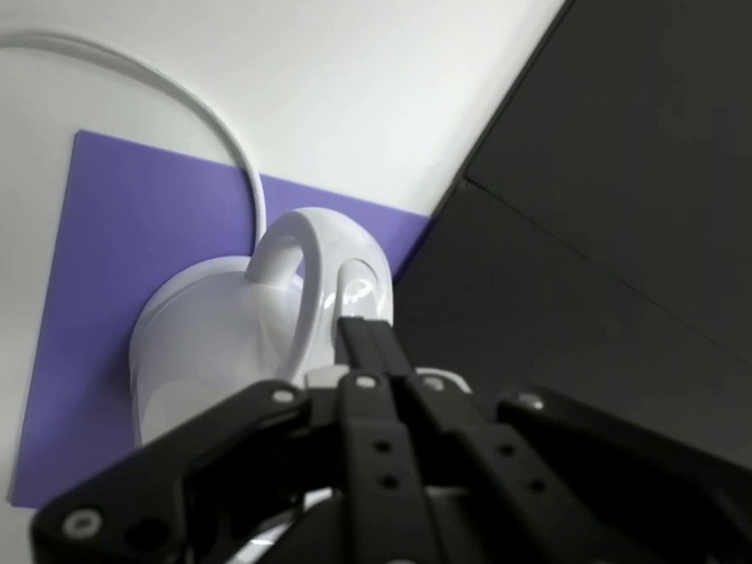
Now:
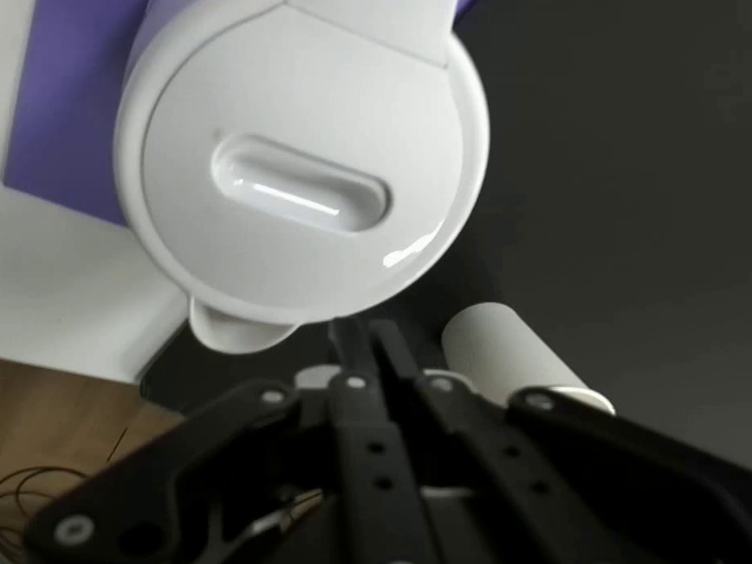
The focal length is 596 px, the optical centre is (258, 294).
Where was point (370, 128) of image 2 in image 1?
hidden
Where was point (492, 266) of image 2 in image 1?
hidden
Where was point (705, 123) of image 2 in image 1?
[601, 339]
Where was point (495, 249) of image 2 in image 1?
hidden
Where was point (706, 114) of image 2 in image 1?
[600, 331]
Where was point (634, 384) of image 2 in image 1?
hidden
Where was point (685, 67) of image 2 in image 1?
[570, 303]
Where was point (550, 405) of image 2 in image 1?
on the gripper
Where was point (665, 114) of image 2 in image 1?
[568, 338]
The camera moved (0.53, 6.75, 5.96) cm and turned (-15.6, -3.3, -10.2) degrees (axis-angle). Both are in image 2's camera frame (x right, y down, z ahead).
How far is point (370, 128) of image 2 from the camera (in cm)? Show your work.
Match in image 1: hidden, so can't triangulate
Depth by eye ≈ 17.5 cm
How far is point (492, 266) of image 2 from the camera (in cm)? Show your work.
Match in image 1: hidden, so can't triangulate
Depth by eye ≈ 42.8 cm
